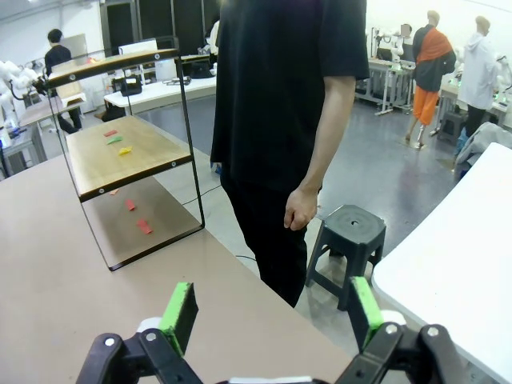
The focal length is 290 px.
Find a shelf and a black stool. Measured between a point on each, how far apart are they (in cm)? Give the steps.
Shelf: at (144, 160), depth ≈ 48.4 cm
Black stool: at (348, 233), depth ≈ 121.9 cm
Difference in the image plane ≈ 64.3 cm
Depth difference = 121.9 - 48.4 = 73.5 cm
Straight-line distance = √(difference in the image plane² + depth difference²) = √(64.3² + 73.5²) = 97.7 cm
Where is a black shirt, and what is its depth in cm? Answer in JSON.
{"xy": [280, 96], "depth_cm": 61.3}
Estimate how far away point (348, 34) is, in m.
0.491
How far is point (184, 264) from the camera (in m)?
0.494
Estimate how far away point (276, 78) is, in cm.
59.2
